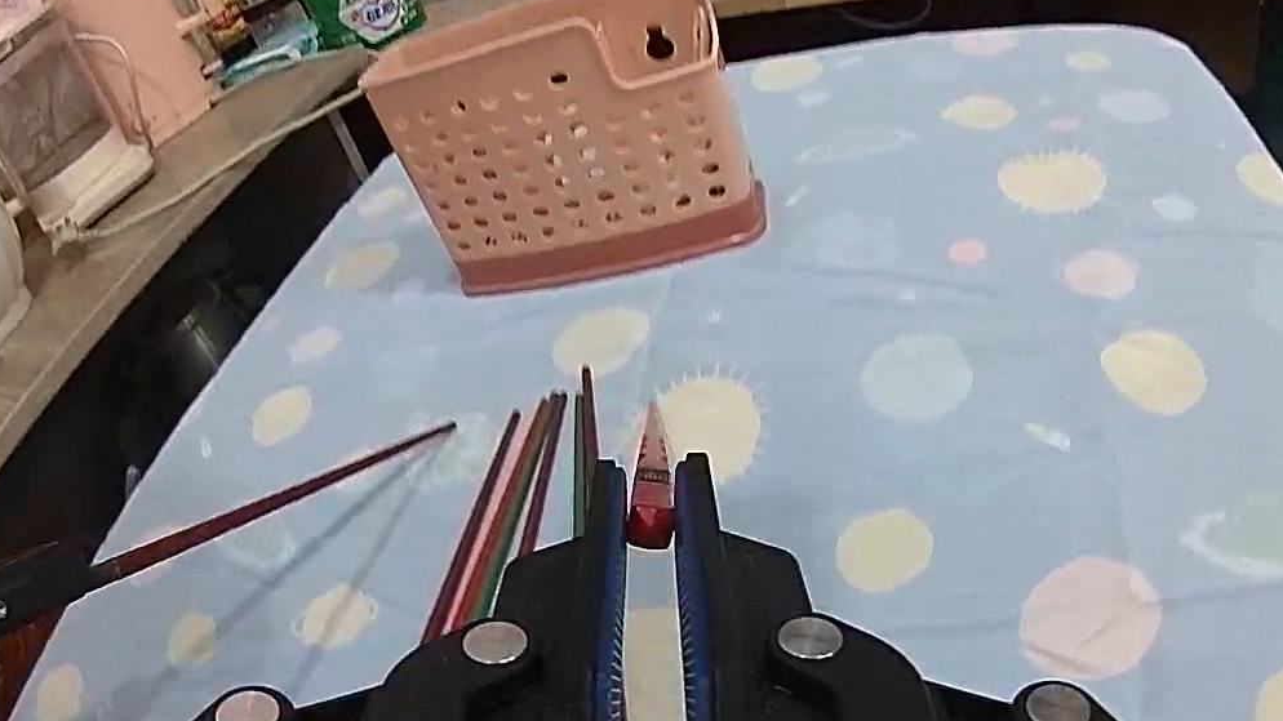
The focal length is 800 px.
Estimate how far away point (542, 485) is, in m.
0.34
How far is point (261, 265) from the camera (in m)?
0.83
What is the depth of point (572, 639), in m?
0.08
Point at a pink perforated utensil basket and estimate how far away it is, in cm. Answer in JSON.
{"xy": [571, 141], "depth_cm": 40.2}
